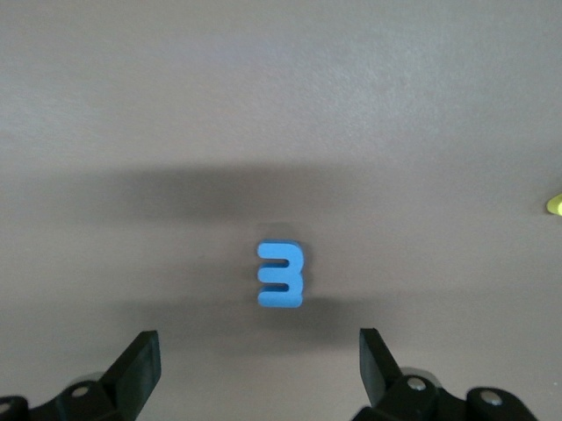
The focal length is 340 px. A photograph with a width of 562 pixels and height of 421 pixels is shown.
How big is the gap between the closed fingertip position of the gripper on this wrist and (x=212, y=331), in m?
0.046

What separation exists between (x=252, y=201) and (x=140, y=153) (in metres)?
0.064

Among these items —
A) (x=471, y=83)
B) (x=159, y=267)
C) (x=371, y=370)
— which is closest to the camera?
(x=371, y=370)

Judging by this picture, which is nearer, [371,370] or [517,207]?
[371,370]

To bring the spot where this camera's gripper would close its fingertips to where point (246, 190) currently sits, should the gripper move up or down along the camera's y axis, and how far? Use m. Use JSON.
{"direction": "up", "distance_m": 0.071}

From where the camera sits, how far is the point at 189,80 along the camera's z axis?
0.554ft

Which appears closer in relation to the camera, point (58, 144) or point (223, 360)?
point (58, 144)

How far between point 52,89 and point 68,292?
0.113m

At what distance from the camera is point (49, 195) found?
185 mm

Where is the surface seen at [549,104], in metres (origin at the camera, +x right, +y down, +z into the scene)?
(0.129, -0.052, 0.163)

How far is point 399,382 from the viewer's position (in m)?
0.106

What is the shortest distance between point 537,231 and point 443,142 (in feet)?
0.228

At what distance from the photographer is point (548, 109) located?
6.44 inches

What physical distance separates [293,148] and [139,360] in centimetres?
11.6

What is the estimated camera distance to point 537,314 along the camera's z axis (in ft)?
0.609

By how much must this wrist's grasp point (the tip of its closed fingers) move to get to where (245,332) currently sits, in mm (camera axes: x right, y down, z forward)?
(-11, 10, 33)

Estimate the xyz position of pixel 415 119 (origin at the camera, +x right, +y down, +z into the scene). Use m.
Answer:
(0.066, -0.046, 0.168)

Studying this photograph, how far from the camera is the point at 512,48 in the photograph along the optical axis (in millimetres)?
159

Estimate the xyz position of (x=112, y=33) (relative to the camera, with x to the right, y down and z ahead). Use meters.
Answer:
(-0.084, -0.088, 0.166)

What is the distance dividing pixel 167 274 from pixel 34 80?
12.1 centimetres

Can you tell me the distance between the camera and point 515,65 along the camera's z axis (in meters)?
0.160

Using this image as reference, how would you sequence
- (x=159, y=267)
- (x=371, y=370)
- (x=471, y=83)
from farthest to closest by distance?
1. (x=159, y=267)
2. (x=471, y=83)
3. (x=371, y=370)

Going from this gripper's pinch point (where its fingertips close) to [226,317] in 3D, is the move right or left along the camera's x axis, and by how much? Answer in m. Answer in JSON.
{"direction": "left", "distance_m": 0.022}

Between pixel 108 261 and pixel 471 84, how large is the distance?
0.696ft

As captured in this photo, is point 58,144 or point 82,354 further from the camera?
point 82,354

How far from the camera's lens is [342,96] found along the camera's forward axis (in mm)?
167

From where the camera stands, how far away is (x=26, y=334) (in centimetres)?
20.4
